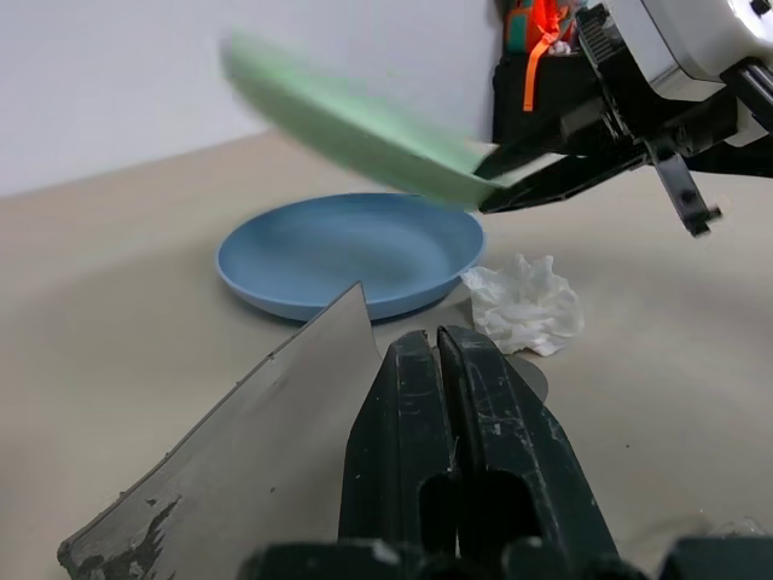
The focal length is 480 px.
Prompt: If this photo were printed on thin paper, held up to a light and viewed from the back, on which side would the white tissue located at x=524, y=305 be: left or right?
Response: left

Prompt: The white tissue located at x=524, y=305 would end up on which side, left or right, if the picture were turned through 360°?
Response: right

